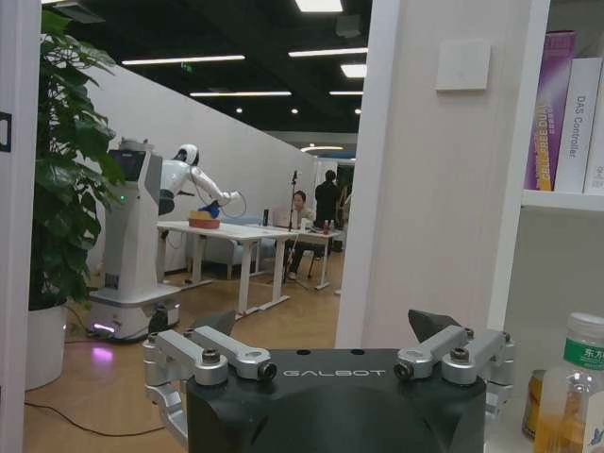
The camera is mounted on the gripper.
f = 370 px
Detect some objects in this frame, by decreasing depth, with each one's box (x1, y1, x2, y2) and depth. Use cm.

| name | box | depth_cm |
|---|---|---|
| blue sofa | [203, 216, 276, 279] | 444.4 |
| white table | [248, 225, 343, 290] | 441.0 |
| orange box | [189, 210, 220, 229] | 322.9 |
| white table | [158, 221, 295, 317] | 321.3 |
| green potted plant | [26, 11, 123, 389] | 163.2 |
| white wall switch | [435, 39, 491, 92] | 65.8 |
| gold can | [522, 370, 545, 440] | 55.3 |
| purple box | [525, 32, 576, 191] | 45.2 |
| white box | [554, 58, 602, 193] | 44.5 |
| clear plastic bottle | [533, 313, 604, 453] | 41.8 |

